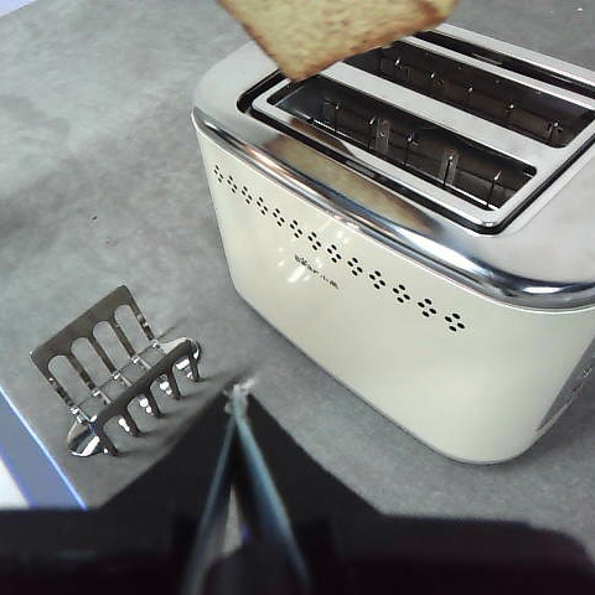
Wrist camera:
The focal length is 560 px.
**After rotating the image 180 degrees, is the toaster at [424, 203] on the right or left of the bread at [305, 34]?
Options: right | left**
left

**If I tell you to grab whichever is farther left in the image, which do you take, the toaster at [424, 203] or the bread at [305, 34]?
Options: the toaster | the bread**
the bread

